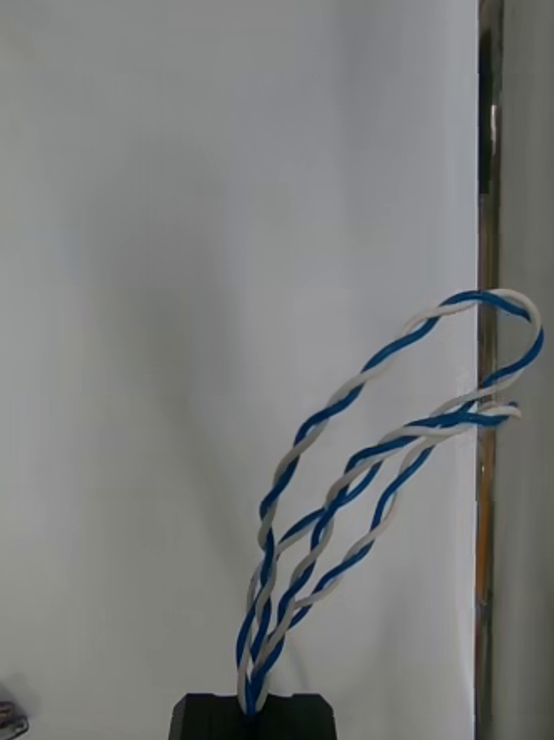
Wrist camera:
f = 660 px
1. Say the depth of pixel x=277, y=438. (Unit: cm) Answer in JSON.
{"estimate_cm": 14.6}
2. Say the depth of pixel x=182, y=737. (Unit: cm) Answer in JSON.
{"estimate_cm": 9.2}
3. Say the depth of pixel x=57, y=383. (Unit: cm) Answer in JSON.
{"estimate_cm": 14.1}
